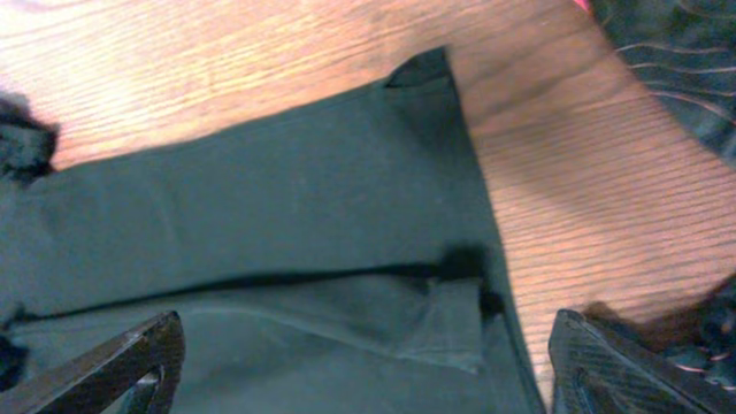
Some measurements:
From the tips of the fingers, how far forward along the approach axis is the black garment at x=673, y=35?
150 millimetres.
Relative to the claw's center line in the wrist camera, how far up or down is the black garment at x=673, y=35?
Up: 72 millimetres.
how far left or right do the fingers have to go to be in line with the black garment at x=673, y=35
Right: 166 millimetres.
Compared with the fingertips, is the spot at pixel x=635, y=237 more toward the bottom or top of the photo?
Top.
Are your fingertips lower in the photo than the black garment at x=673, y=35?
Yes.
